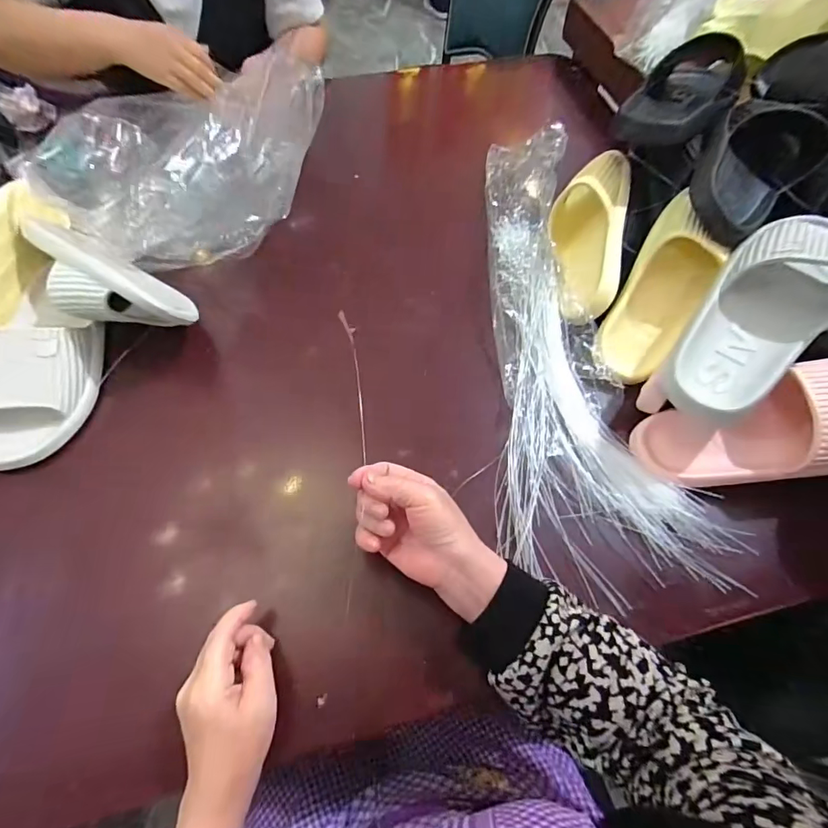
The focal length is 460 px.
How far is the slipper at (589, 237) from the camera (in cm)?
57.7
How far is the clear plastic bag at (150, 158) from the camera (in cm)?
62.9
